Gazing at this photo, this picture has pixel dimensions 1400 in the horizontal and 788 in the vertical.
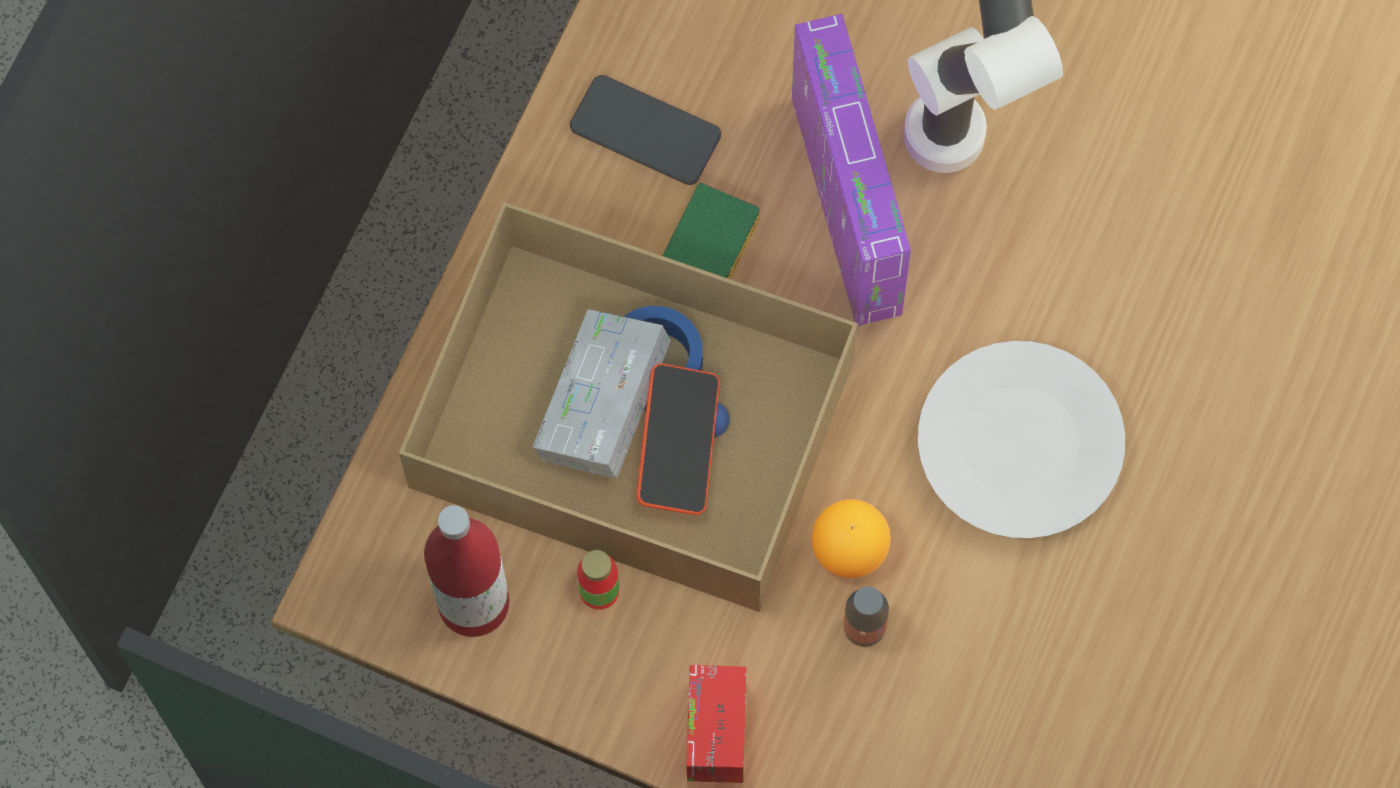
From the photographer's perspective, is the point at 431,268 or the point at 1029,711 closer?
the point at 1029,711

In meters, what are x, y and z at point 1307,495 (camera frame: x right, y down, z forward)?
(0.649, 0.108, 3.862)

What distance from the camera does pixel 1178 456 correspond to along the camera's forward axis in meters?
3.877

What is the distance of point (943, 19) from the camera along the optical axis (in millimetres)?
4044

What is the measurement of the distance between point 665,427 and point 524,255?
289 millimetres

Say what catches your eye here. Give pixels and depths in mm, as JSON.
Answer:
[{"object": "sponge", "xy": [713, 231], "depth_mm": 3931}]

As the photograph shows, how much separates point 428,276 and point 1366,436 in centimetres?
140.5

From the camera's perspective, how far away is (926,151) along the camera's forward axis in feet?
12.976

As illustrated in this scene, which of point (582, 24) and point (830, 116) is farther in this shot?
point (582, 24)

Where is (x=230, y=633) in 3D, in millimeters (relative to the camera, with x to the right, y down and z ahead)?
(-599, 306, 4611)

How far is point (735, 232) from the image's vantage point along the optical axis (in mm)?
3930

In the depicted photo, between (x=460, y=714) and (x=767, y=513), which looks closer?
(x=767, y=513)

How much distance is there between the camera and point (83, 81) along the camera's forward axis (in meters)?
3.541

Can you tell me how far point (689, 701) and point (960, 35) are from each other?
2.488ft

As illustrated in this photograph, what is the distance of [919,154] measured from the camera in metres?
3.959

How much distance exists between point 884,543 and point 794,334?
0.261 metres

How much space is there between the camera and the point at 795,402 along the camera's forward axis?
389.6cm

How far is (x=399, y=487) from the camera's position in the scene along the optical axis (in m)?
3.871
